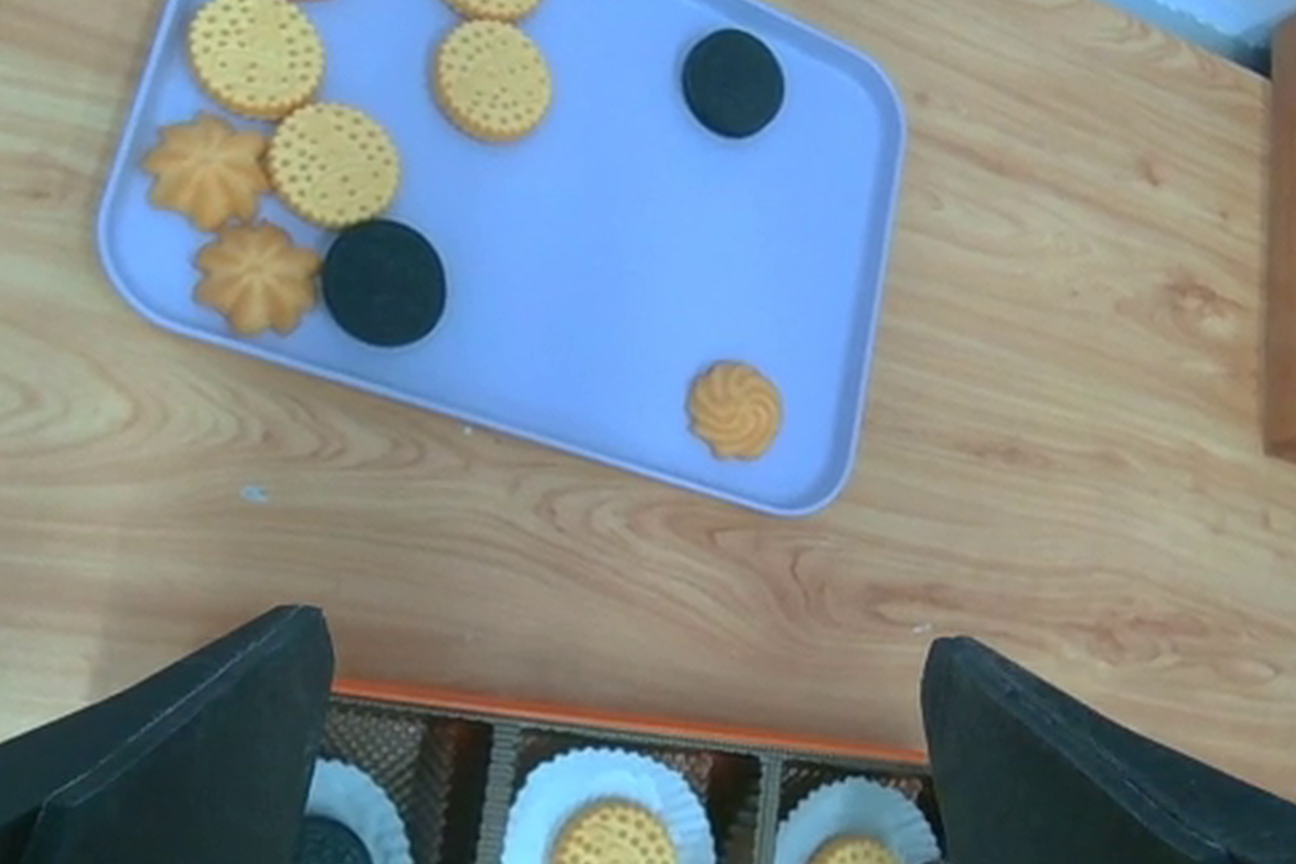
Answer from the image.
If you sort the swirl cookie at pixel (734, 406) and the golden cookie at pixel (254, 46) by negative x ascending, which is at index 0, the swirl cookie at pixel (734, 406) or the golden cookie at pixel (254, 46)?
The swirl cookie.
Using screen coordinates where y increases downward, is the dy needed to move a cursor from the golden cookie at pixel (254, 46) to the swirl cookie at pixel (734, 406) negative or positive?
Positive.
Quick one: tapping the swirl cookie at pixel (734, 406) to move it farther from the golden cookie at pixel (254, 46). right or left side, as seen in the image?
Left.
